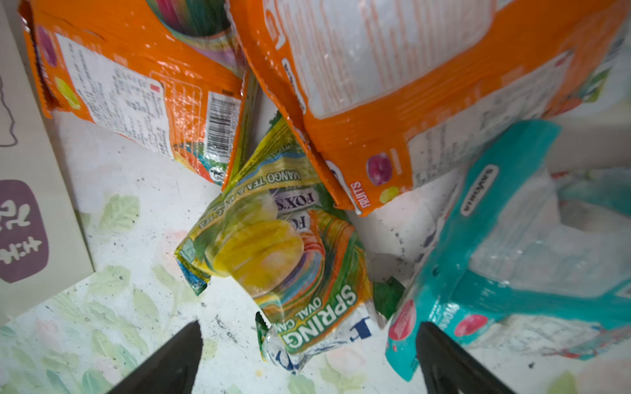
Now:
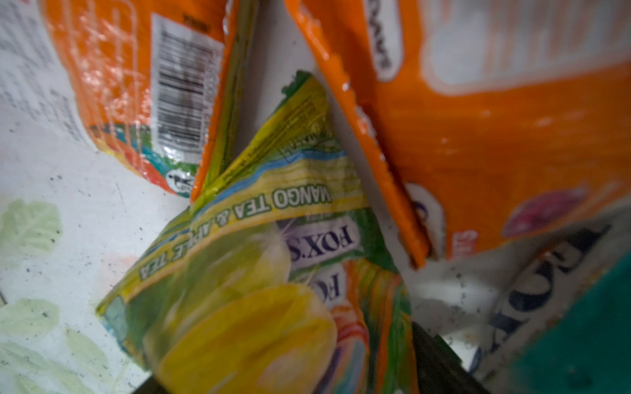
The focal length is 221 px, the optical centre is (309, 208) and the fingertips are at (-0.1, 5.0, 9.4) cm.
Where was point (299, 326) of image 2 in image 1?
[282, 240]
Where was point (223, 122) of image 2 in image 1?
[240, 139]
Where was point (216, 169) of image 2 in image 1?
[236, 166]
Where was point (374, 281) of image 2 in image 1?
[330, 223]
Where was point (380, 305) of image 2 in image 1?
[336, 238]
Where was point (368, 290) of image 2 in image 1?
[325, 227]
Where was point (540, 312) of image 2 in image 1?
[431, 244]
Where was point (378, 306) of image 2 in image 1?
[334, 238]
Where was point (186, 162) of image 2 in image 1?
[220, 162]
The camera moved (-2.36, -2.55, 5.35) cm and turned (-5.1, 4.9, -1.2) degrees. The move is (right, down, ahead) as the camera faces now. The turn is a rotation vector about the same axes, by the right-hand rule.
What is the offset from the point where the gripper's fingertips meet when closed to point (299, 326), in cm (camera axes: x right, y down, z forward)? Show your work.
Same point in image 1: (282, 240)
Lens distortion: small
With the camera's turn undone = (282, 240) rotated by (5.1, -4.9, 1.2) degrees = (262, 220)
Parallax in y = 220 - 326 = -106 px
Pixels from centre = 220 - 208 = 12 px
Depth = (focal length * move down - pixels from centre * move ahead) / parallax = (221 * (-2.55) - 12 * 5.35) / (-106) = (-563.55 - 64.2) / (-106) = -627.75 / (-106) = 5.9 cm
Right of the camera ≈ -0.2 cm
Down from the camera ≈ 2.9 cm
Offset = (right, down, depth) - fingertips = (-0.2, 2.9, 5.9) - (-0.1, 5.0, 9.4) = (-0.1, -2.1, -3.5) cm
Between the fingers? no
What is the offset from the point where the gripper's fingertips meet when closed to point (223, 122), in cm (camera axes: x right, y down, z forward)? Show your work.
Same point in image 1: (240, 139)
Lens distortion: small, but non-square pixels can throw off triangulation
Depth ≈ 7.7 cm
Right of the camera ≈ -3.0 cm
Down from the camera ≈ -2.8 cm
Offset = (right, down, depth) - fingertips = (-3.0, -2.8, 7.7) - (-0.1, 5.0, 9.4) = (-2.9, -7.8, -1.7) cm
Between the fingers? no
